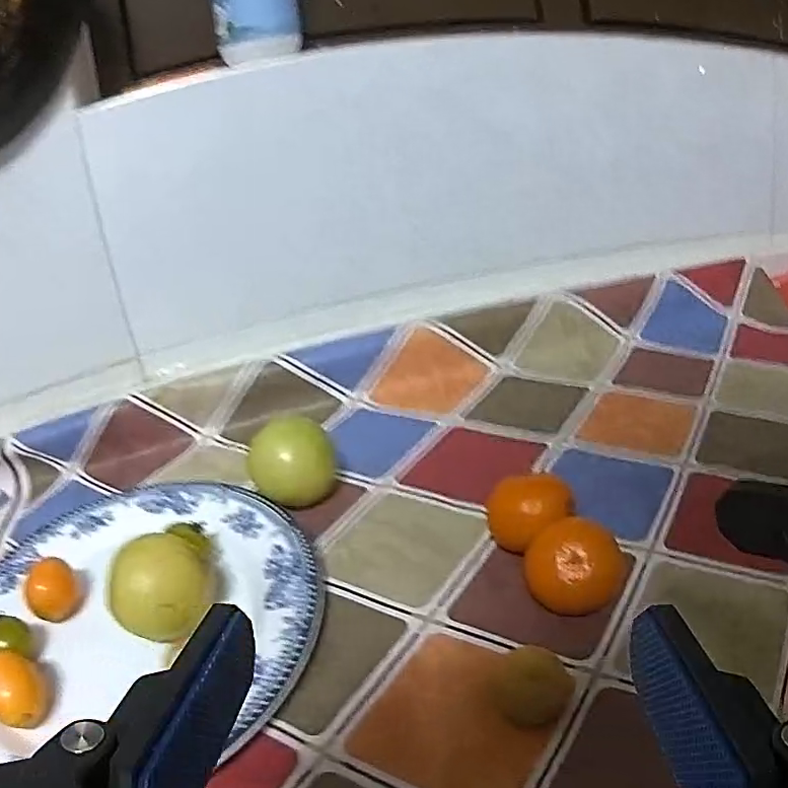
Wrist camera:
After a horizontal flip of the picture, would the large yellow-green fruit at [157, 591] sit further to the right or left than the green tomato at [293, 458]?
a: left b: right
b
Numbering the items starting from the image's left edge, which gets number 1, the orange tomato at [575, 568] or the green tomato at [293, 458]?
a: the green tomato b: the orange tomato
a
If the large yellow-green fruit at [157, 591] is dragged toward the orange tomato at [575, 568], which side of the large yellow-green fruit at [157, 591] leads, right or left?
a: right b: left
a
